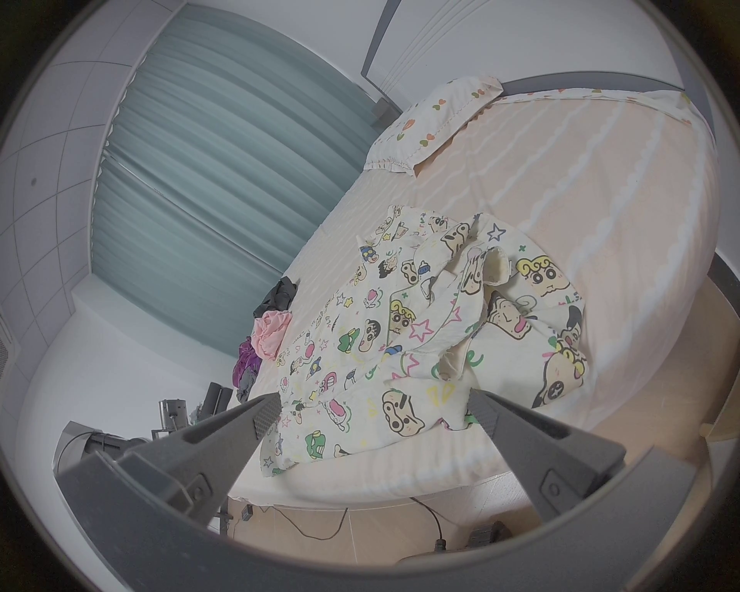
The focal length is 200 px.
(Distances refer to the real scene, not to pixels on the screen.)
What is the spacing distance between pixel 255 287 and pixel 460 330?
211.8cm

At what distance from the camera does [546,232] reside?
0.525 feet

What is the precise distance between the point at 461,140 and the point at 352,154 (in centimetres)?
128.6

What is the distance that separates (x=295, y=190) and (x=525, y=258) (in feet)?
5.577

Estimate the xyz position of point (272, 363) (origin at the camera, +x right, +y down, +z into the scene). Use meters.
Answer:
(-0.337, 0.234, 0.633)

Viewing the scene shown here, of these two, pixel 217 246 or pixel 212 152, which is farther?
pixel 217 246

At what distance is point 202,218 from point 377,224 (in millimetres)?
1824

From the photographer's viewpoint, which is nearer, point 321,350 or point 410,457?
point 410,457

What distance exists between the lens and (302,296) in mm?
722

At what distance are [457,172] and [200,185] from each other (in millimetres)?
1960

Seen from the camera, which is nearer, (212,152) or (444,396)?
(444,396)

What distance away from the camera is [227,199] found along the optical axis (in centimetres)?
135.8

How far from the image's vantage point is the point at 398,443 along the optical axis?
0.582ft

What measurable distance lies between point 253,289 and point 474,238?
212.2cm

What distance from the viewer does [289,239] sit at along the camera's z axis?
167.0 centimetres

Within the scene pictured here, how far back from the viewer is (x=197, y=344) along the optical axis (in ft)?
6.933

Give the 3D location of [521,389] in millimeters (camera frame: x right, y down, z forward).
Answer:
(111, 68, 115)

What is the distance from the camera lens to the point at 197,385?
1.888 meters

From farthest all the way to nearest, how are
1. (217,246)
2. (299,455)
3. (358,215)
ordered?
(217,246) → (358,215) → (299,455)

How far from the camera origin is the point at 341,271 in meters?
0.529

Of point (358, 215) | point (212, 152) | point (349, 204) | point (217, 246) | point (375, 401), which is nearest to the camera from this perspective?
point (375, 401)

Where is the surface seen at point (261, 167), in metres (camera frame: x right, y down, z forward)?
(-0.849, -1.011, 1.282)

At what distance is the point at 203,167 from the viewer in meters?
1.153
